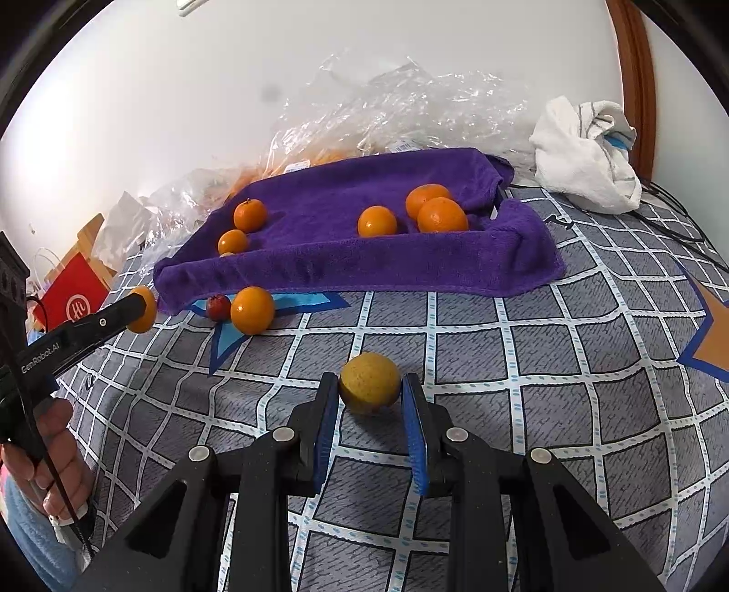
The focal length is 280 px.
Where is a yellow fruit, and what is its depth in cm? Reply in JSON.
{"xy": [370, 383], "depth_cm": 11.2}
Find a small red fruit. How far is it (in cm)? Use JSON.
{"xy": [218, 307], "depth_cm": 20.3}
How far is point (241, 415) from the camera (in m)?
0.143
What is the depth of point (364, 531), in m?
0.088
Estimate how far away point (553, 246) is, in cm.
16.1
